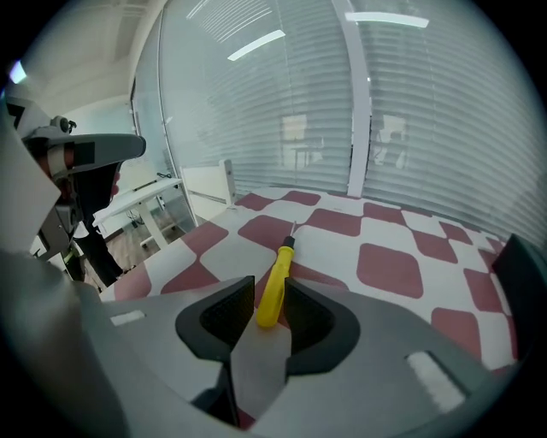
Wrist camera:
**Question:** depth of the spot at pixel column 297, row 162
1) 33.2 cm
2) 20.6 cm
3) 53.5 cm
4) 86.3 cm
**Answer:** 1

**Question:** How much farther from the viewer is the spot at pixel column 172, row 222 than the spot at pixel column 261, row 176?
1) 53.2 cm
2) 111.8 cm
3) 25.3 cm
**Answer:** 2

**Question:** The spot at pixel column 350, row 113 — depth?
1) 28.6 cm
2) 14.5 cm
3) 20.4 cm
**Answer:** 3

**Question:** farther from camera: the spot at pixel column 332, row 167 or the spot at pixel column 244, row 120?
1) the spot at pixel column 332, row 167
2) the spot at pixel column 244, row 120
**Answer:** 2

